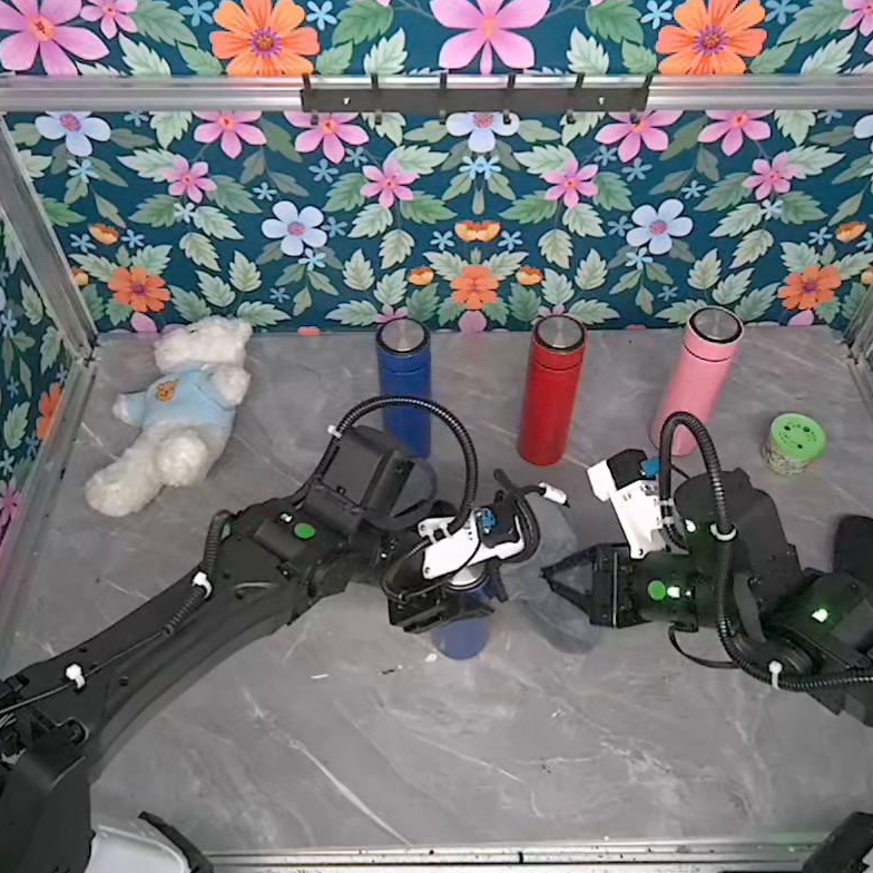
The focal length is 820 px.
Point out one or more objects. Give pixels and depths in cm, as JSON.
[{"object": "black oval case", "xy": [863, 548], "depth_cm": 98.8}, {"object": "green round lid container", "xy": [795, 441], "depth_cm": 104.4}, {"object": "white teddy bear toy", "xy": [176, 421], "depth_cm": 103.3}, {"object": "black hook rail", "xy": [444, 100], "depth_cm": 93.5}]
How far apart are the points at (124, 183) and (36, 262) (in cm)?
18.3
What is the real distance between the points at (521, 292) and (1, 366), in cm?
72.1
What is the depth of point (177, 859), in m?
0.633
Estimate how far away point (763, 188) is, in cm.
107.6
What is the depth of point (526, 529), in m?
0.694
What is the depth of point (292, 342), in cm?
123.7
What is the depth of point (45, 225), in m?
1.106
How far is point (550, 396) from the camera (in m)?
0.995
